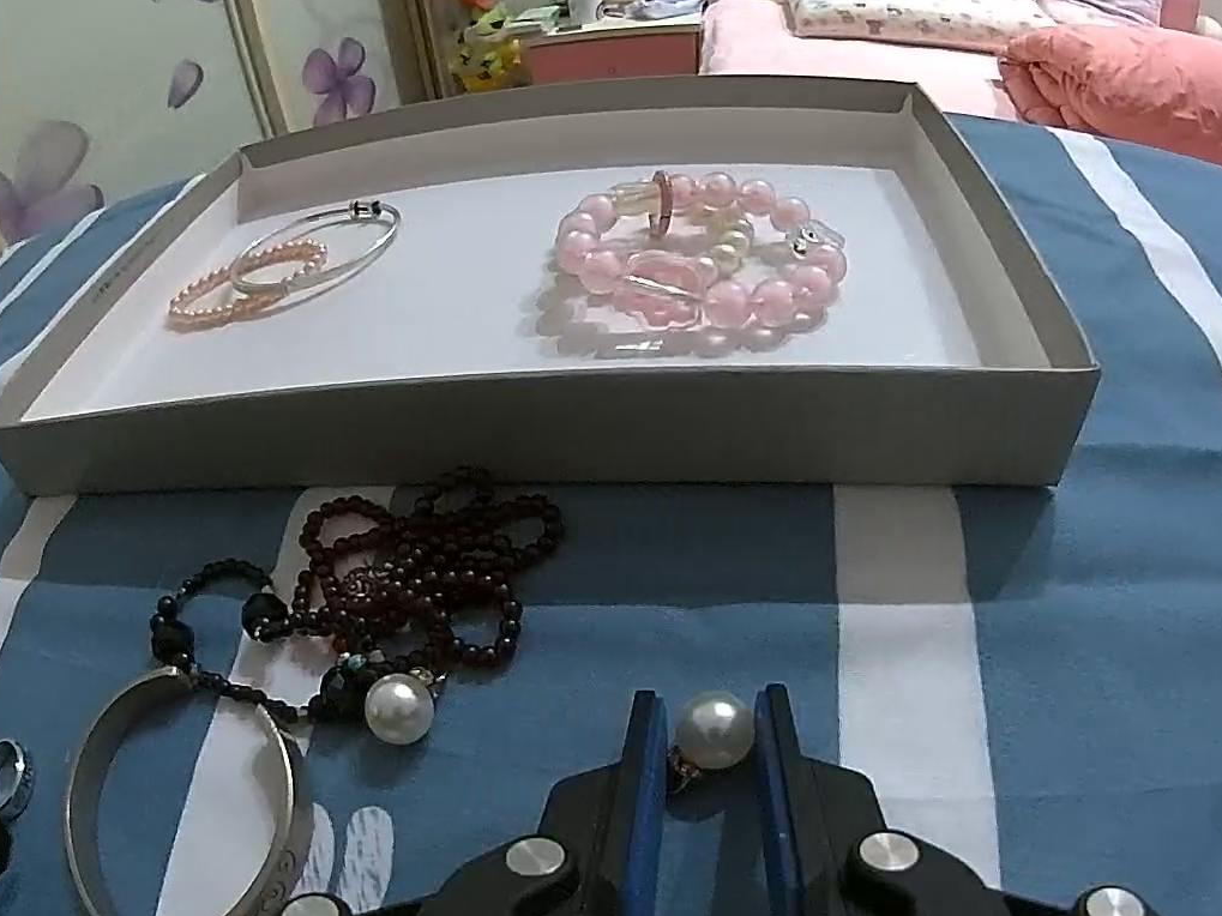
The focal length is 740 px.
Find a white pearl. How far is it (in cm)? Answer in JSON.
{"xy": [715, 725], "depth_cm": 12.0}
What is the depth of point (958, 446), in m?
0.153
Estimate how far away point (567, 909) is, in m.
0.072
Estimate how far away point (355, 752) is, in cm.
12.8
